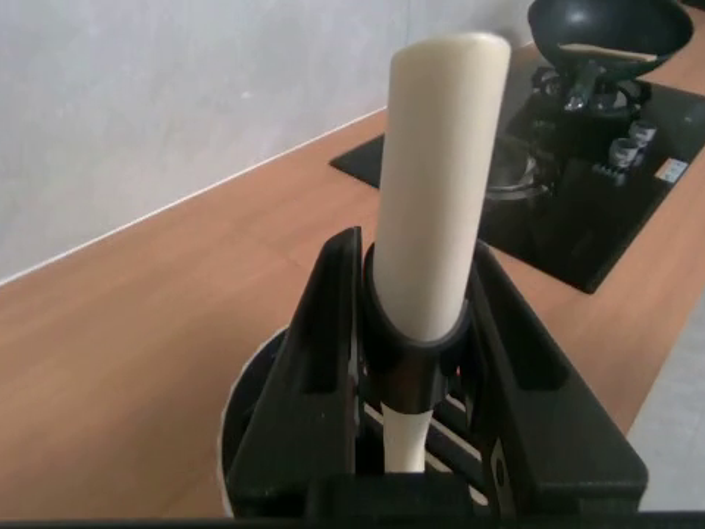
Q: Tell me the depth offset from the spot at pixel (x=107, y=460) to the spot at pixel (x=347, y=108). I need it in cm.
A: In this image, the spot at pixel (x=347, y=108) is behind the spot at pixel (x=107, y=460) by roughly 46.9 centimetres.
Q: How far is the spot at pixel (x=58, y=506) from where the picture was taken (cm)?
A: The spot at pixel (x=58, y=506) has a depth from the camera of 35.7 centimetres.
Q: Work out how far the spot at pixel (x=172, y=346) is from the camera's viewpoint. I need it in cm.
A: The distance between the camera and the spot at pixel (x=172, y=346) comes out to 47.7 centimetres.
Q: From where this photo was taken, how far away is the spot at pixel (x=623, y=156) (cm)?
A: Relative to the camera, the spot at pixel (x=623, y=156) sits at a depth of 61.0 centimetres.
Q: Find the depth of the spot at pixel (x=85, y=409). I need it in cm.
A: The camera is separated from the spot at pixel (x=85, y=409) by 42.1 centimetres.
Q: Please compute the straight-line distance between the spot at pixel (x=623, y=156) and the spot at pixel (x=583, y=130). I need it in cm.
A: The estimated distance from the spot at pixel (x=583, y=130) to the spot at pixel (x=623, y=156) is 10.5 centimetres.
